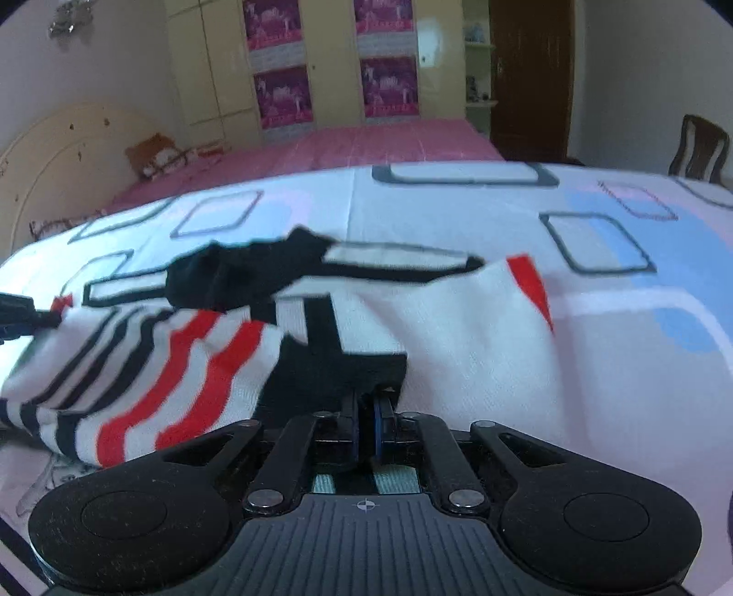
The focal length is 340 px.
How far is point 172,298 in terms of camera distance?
0.846 ft

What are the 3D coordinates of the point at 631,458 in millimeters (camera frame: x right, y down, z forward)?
(137, 73, 126)

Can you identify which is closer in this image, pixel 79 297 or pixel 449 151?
pixel 79 297

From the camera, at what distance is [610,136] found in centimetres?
199.2

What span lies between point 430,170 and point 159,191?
1517 mm

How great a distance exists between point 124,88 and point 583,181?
7.332ft

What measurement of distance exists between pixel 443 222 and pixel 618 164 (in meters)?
2.834

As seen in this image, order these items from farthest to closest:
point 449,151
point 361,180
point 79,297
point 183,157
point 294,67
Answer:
1. point 294,67
2. point 183,157
3. point 449,151
4. point 361,180
5. point 79,297

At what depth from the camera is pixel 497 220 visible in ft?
1.016

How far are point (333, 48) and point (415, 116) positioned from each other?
77.8 cm

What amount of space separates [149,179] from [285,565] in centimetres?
205.4

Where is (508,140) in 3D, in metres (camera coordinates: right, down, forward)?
(1.279, -1.597, 2.610)

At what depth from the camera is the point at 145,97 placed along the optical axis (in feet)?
4.845

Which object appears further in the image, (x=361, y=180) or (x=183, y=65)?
(x=183, y=65)

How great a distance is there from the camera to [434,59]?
6.053 ft

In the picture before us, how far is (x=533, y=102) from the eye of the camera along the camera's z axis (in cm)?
235.5

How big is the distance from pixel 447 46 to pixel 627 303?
8.051ft

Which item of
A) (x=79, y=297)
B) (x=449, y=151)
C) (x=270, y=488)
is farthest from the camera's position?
(x=449, y=151)

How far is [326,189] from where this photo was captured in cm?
40.0

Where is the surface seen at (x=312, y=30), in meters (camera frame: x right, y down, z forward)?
(-0.369, -1.924, 1.677)

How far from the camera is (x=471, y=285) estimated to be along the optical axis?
0.223 m

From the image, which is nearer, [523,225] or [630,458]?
[630,458]

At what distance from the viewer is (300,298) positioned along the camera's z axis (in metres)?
0.229
